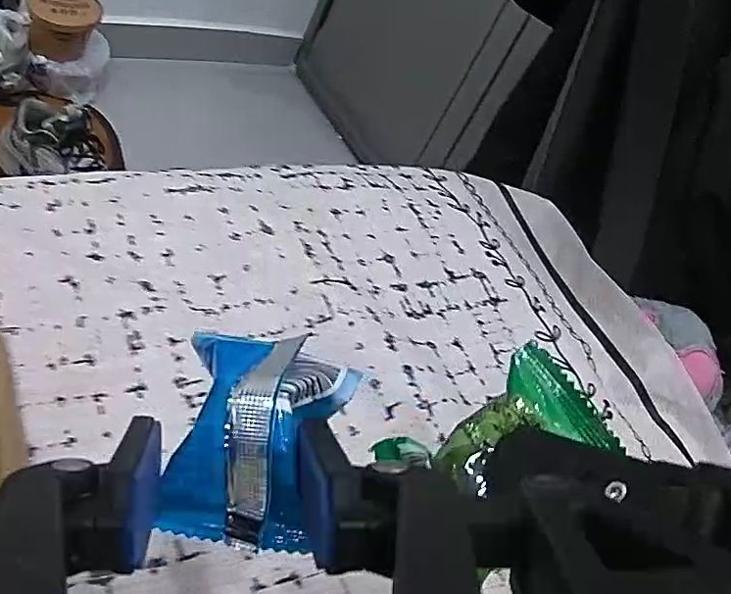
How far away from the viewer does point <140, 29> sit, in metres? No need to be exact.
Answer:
Roughly 1.32 metres.
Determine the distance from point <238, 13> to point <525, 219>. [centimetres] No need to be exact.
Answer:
Roughly 108 centimetres.
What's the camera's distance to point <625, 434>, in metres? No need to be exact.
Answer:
Roughly 0.44 metres.
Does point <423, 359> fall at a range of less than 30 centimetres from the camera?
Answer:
No.
